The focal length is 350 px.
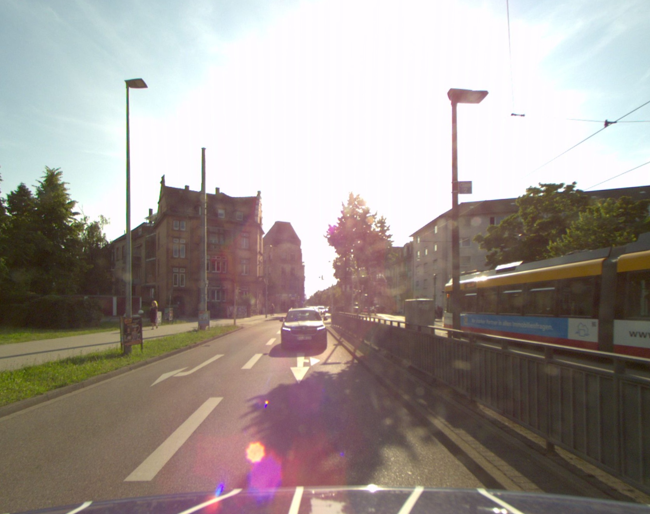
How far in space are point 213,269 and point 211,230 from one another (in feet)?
17.5

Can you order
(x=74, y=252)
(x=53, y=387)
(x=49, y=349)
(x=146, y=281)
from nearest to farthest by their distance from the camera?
(x=53, y=387), (x=49, y=349), (x=74, y=252), (x=146, y=281)

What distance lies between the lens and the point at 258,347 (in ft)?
47.8

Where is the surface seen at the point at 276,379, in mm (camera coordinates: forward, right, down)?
(8009, -1190, 2893)

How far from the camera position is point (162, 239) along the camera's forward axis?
4647 cm

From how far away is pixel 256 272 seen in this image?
49517 mm

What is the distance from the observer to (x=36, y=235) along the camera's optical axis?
23782 mm

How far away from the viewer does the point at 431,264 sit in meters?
62.0

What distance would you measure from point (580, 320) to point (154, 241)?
5887 cm

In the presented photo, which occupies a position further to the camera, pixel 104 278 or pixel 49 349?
pixel 104 278

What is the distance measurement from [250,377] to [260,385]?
1.06 metres

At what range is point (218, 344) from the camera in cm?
1560

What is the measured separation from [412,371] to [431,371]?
1120 mm

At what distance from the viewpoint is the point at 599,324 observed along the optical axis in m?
10.4

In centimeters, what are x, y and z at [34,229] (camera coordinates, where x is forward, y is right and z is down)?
(2607, -2227, -208)

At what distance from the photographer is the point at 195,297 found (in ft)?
144

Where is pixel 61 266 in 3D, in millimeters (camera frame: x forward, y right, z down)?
(26136, -20421, 701)

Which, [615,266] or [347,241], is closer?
[615,266]

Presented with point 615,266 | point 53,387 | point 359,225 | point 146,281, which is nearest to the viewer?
point 53,387

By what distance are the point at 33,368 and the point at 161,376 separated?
2.70 m

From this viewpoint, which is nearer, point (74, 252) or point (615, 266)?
point (615, 266)

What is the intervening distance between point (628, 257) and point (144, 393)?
1246 cm

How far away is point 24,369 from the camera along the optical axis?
7.31 metres
